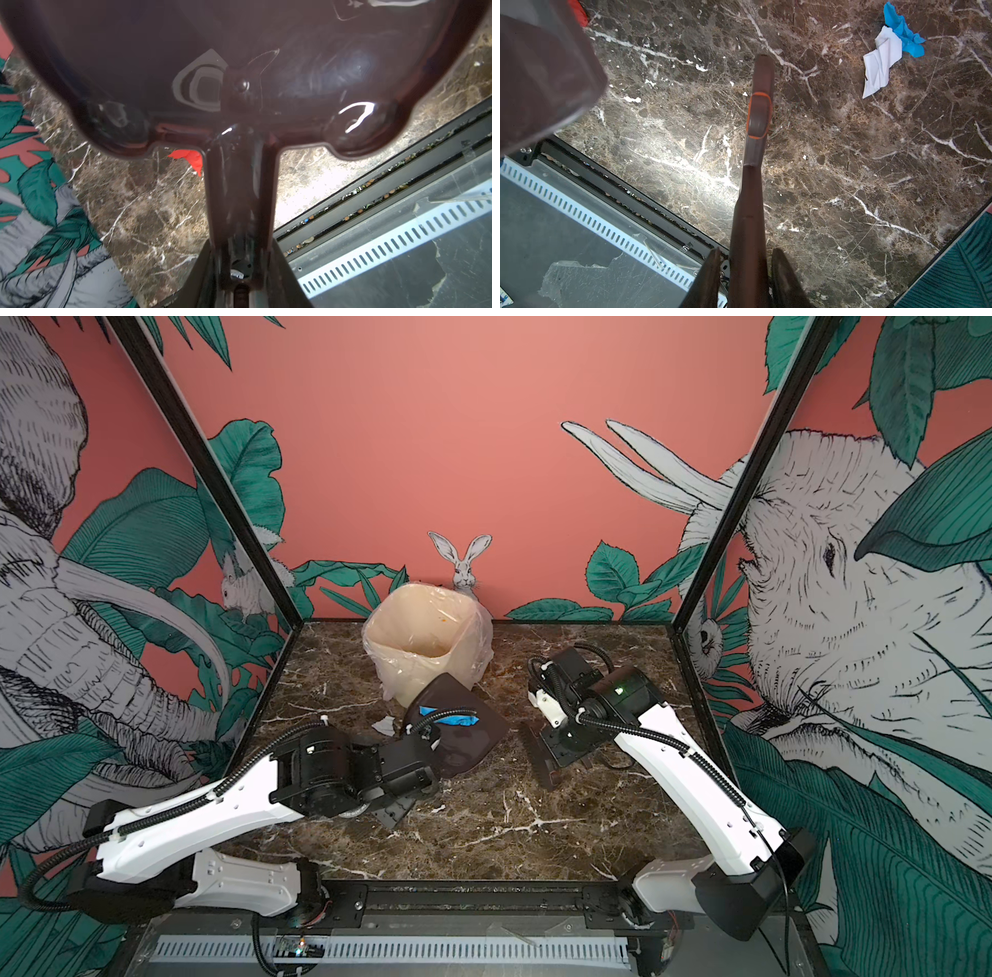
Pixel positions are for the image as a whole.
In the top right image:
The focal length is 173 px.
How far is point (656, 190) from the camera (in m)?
0.337
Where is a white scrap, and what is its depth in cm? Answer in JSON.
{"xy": [880, 63], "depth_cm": 26.9}
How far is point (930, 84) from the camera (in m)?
0.284
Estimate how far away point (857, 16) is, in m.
0.273
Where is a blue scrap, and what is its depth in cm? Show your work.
Location: (904, 37)
Edges: (883, 13), (922, 55)
Size in pixels = sqrt((922 - 883)^2 + (55 - 13)^2) = 57 px
Real size ≈ 8.4 cm
Distance = focal length * real size / size in pixels = 173 * 8.4 / 57 = 25.5 cm
